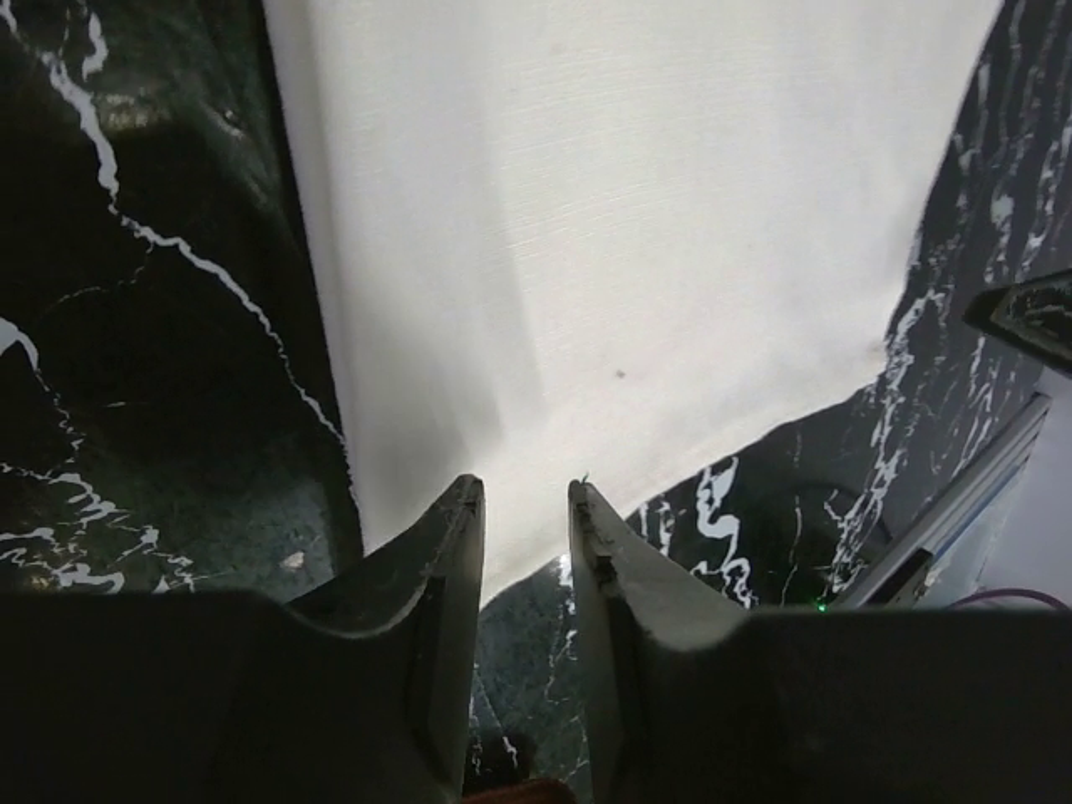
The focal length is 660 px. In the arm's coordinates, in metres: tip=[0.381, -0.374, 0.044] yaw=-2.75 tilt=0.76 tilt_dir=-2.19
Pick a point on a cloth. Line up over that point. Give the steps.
Cloth: at (612, 226)
Spot straight below the gripper: (467, 445)
Gap right in the picture ≈ 0.043 m
Gap up in the picture ≈ 0.051 m
Picture right, in the arm's axes = (cos(yaw), sin(yaw)) = (cos(-2.75), sin(-2.75)) = (-0.924, -0.382)
Picture up, in the arm's axes = (-sin(yaw), cos(yaw)) = (0.382, -0.924)
Move = gap right * picture right + gap up * picture up = 0.043 * (-0.924, -0.382) + 0.051 * (0.382, -0.924) = (-0.020, -0.064) m
Goal = tip + move = (0.381, -0.374) + (-0.020, -0.064) = (0.361, -0.438) m
Length of the move = sqrt((-0.020)^2 + (-0.064)^2) = 0.067 m
Lined up before the move (within 0.02 m)? 0.067 >= 0.02, so no
